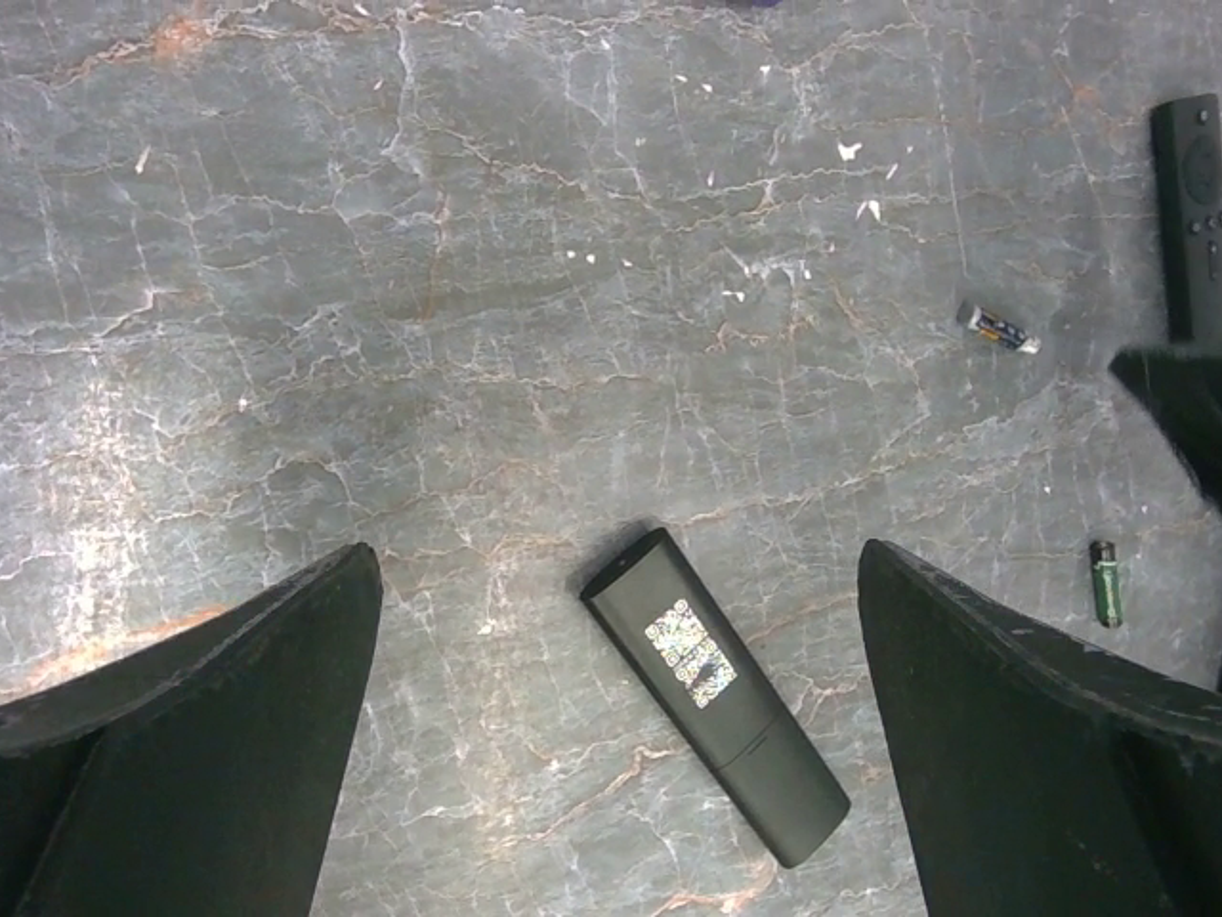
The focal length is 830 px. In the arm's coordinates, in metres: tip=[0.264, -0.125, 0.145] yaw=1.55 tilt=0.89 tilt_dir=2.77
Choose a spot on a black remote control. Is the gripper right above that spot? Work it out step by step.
Black remote control: at (1184, 123)
Where the gripper would land: (458, 493)
Offset right in the picture ≈ 0.340 m
Offset up in the picture ≈ 0.161 m
Picture right, in the arm's axes = (cos(yaw), sin(yaw)) = (cos(1.55), sin(1.55)) = (0.021, 1.000)
Picture up, in the arm's axes = (-sin(yaw), cos(yaw)) = (-1.000, 0.021)
Move = offset right × picture right + offset up × picture up = 0.340 × (0.021, 1.000) + 0.161 × (-1.000, 0.021) = (-0.154, 0.343) m
New position = tip + move = (0.264, -0.125) + (-0.154, 0.343) = (0.110, 0.218) m
Length of the move = √((-0.154)² + 0.343²) = 0.376 m
Lined up (within 0.02 m)? 0.376 ≥ 0.02, so no
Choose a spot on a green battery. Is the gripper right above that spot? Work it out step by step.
Green battery: at (1106, 574)
Where the gripper would land: (458, 493)
Offset right in the picture ≈ 0.312 m
Offset up in the picture ≈ -0.053 m
Picture right, in the arm's axes = (cos(yaw), sin(yaw)) = (cos(1.55), sin(1.55)) = (0.021, 1.000)
Picture up, in the arm's axes = (-sin(yaw), cos(yaw)) = (-1.000, 0.021)
Move = offset right × picture right + offset up × picture up = 0.312 × (0.021, 1.000) + (-0.053) × (-1.000, 0.021) = (0.060, 0.311) m
New position = tip + move = (0.264, -0.125) + (0.060, 0.311) = (0.324, 0.186) m
Length of the move = √(0.060² + 0.311²) = 0.317 m
Lined up (within 0.02 m)? 0.317 ≥ 0.02, so no
